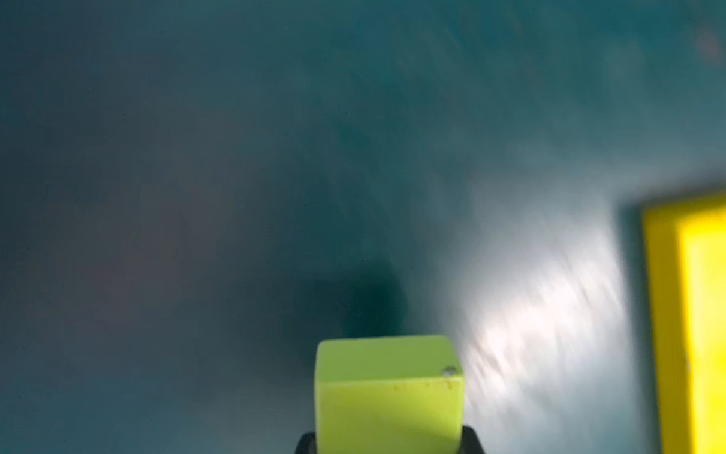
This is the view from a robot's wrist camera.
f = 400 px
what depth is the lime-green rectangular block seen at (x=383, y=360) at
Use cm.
8.4 centimetres.
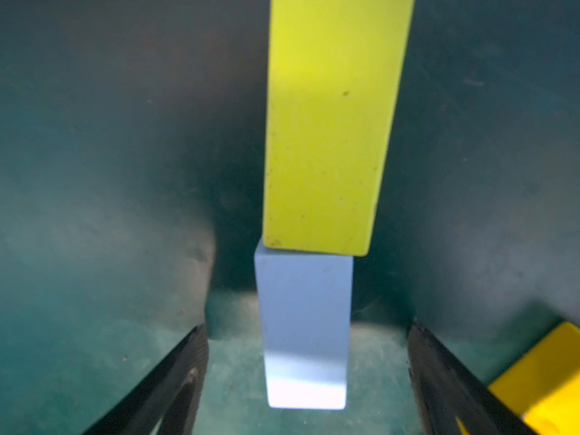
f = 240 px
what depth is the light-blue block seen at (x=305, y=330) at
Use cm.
7.9 centimetres.
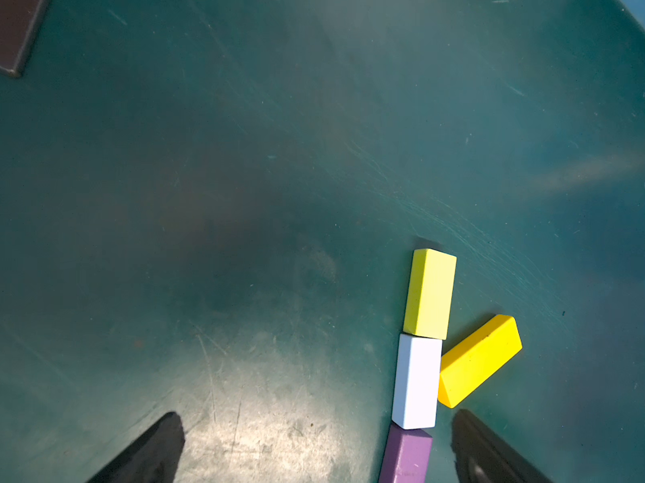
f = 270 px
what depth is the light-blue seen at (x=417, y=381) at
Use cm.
18.7 centimetres.
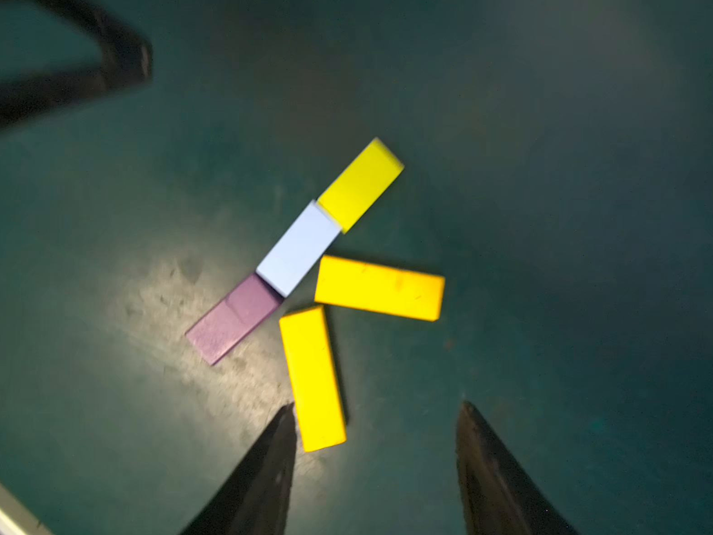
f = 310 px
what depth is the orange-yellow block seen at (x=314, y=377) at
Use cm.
21.8 centimetres.
